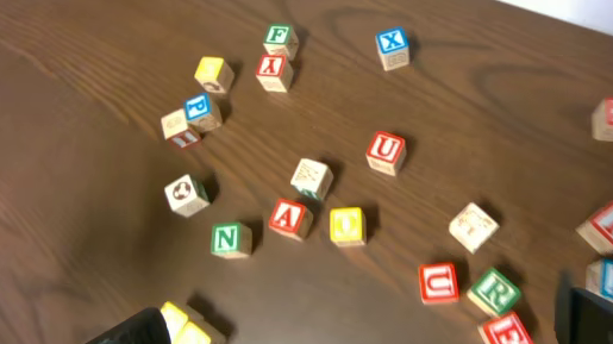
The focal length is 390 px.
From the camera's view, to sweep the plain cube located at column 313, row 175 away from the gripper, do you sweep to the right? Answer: no
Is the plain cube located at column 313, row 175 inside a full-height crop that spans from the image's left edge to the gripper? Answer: yes
